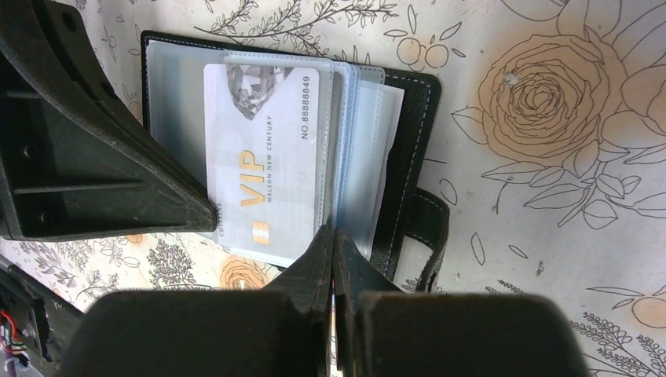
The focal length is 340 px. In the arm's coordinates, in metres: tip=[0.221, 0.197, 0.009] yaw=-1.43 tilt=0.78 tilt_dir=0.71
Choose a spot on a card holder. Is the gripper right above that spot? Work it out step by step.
Card holder: at (408, 203)
Spot straight below the gripper: (343, 228)
Gap right in the image ~ 0.031 m
Gap up in the image ~ 0.017 m
Image right, in the arm's axes = (cos(yaw), sin(yaw)) = (cos(-1.43), sin(-1.43)) = (0.140, -0.990)
Image up, in the arm's axes = (-sin(yaw), cos(yaw)) = (0.990, 0.140)
Move = gap right * image right + gap up * image up = 0.031 * (0.140, -0.990) + 0.017 * (0.990, 0.140) = (0.021, -0.028) m
Goal = tip + move = (0.221, 0.197) + (0.021, -0.028) = (0.242, 0.169) m
Length of the move = sqrt(0.021**2 + (-0.028)**2) = 0.035 m
Lined up (within 0.02 m)? 0.035 >= 0.02, so no
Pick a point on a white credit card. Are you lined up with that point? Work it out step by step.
White credit card: at (260, 97)
Spot straight below the gripper: (343, 228)
Gap right in the image ~ -0.027 m
Gap up in the image ~ 0.057 m
Image right, in the arm's axes = (cos(yaw), sin(yaw)) = (cos(-1.43), sin(-1.43)) = (0.140, -0.990)
Image up, in the arm's axes = (-sin(yaw), cos(yaw)) = (0.990, 0.140)
Move = gap right * image right + gap up * image up = -0.027 * (0.140, -0.990) + 0.057 * (0.990, 0.140) = (0.053, 0.035) m
Goal = tip + move = (0.221, 0.197) + (0.053, 0.035) = (0.274, 0.232) m
Length of the move = sqrt(0.053**2 + 0.035**2) = 0.064 m
Lined up (within 0.02 m)? 0.064 >= 0.02, so no
